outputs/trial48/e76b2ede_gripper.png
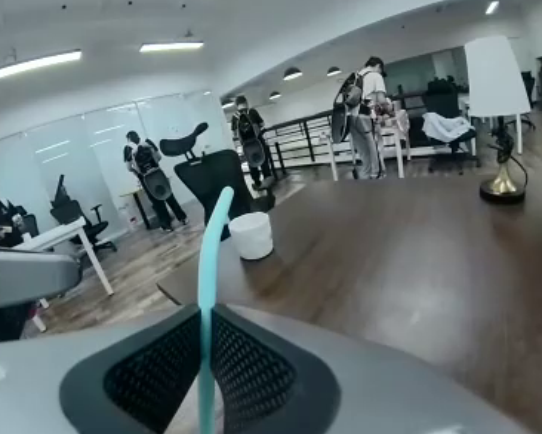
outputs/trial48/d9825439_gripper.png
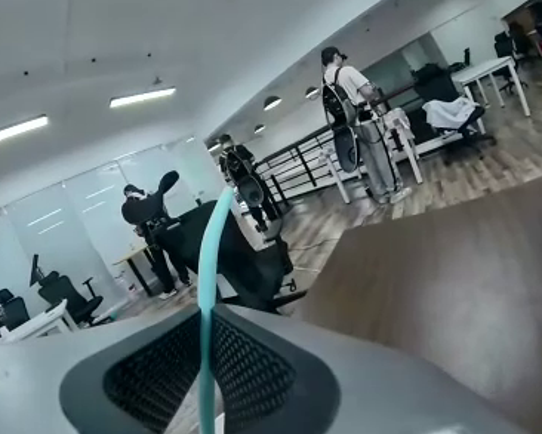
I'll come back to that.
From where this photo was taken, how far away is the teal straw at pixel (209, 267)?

0.10 m.

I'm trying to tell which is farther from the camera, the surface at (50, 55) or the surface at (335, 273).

The surface at (50, 55).

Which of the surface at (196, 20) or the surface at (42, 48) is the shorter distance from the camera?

The surface at (42, 48).

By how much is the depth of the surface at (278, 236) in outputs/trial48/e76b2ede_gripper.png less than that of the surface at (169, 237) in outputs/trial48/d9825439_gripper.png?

0.39 m.

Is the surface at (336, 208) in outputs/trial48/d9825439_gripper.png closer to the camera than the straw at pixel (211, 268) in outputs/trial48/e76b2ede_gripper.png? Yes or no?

No.

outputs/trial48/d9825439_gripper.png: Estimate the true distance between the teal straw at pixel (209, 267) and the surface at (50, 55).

3.77 m.

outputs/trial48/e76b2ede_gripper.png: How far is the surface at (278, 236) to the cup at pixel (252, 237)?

0.13 m.

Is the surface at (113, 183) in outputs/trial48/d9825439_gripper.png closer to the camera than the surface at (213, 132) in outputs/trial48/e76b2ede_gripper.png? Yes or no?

Yes.

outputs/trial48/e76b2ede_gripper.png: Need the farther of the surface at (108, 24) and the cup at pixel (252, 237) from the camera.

The surface at (108, 24).

